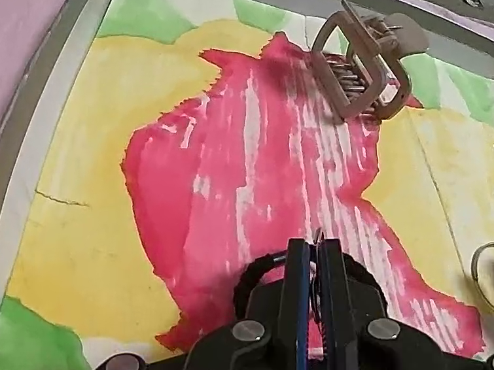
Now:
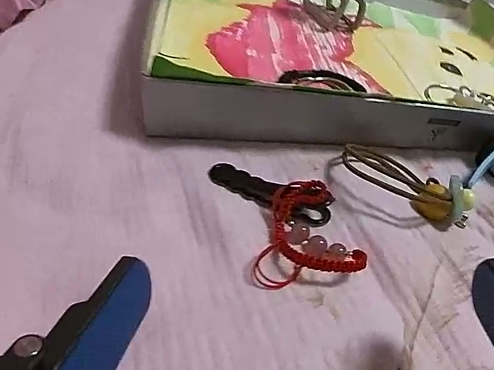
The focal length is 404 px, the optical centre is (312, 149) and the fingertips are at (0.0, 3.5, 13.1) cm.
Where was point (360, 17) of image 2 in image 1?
[398, 101]
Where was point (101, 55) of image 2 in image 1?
out of view
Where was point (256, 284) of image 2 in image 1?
out of view
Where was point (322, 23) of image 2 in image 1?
[335, 103]
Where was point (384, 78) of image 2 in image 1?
[418, 241]
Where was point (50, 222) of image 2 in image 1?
out of view
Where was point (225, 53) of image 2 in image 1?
[152, 188]
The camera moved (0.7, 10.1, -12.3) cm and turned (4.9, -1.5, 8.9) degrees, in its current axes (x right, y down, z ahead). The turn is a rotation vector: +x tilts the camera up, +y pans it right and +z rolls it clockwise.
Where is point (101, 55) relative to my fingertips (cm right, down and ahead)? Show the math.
Match in image 1: out of view, so can't triangulate
Depth by eye ≈ 23.3 cm
Right of the camera ≈ -13.7 cm
Down from the camera ≈ -6.1 cm
From the fingertips = (right, down, depth) - fingertips = (-13.7, -6.1, 23.3) - (0.0, 3.5, 13.1) = (-13.7, -9.6, 10.2) cm
Between the fingers? no
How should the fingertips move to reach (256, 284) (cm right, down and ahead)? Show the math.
Match in image 1: out of view, so can't triangulate
Depth by eye ≈ 13.6 cm
Right of the camera ≈ -1.9 cm
Down from the camera ≈ 4.8 cm
From the fingertips = (right, down, depth) - fingertips = (-1.9, 4.8, 13.6) - (0.0, 3.5, 13.1) = (-1.9, 1.3, 0.5) cm
Between the fingers? maybe
